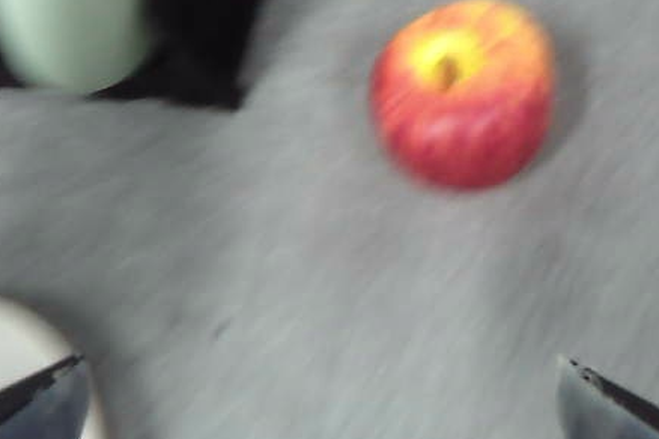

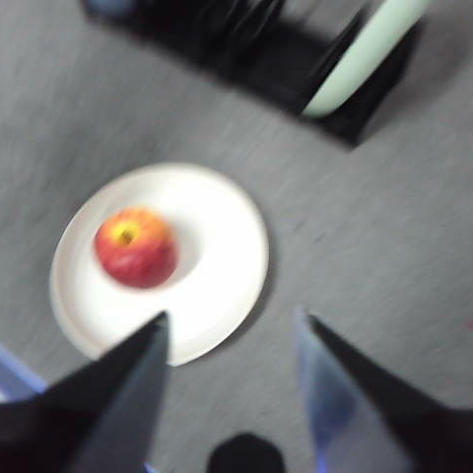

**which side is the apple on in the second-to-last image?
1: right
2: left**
1: right

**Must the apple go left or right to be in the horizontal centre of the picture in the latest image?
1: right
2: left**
1: right

